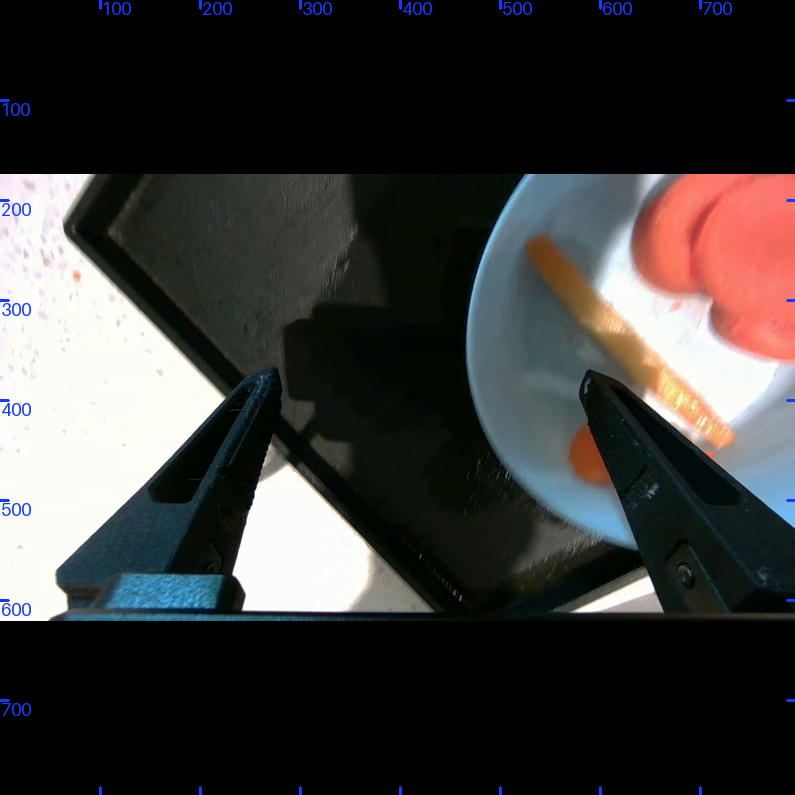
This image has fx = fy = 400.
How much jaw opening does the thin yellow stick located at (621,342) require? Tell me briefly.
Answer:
1.1 cm, roughly.
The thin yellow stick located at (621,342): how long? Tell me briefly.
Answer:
9.8 cm or so.
